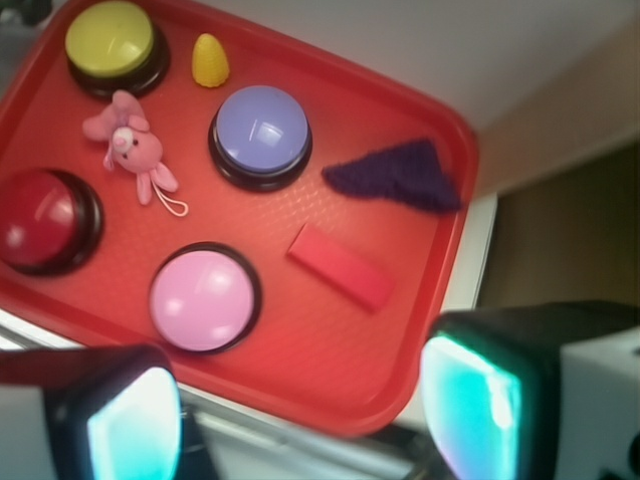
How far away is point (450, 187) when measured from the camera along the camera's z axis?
308 mm

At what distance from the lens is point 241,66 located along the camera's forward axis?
296 millimetres

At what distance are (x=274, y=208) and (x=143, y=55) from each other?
159 millimetres

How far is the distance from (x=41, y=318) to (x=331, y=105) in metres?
0.300

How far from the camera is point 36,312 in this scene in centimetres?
22.8

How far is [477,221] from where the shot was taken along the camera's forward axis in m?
0.321

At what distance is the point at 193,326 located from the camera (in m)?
0.232

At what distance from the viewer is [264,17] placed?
0.284 m

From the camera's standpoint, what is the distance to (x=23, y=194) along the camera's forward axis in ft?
0.702

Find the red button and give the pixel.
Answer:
(39, 219)

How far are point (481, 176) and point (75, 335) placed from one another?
36.6 centimetres

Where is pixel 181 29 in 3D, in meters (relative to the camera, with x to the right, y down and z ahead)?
(-0.127, -0.194, 0.289)

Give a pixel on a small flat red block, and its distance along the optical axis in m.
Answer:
(341, 267), 0.282 m

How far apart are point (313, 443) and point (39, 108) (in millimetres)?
368

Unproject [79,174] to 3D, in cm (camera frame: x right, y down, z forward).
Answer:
(-19.8, -5.5, 25.6)

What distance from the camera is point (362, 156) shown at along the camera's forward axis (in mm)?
307
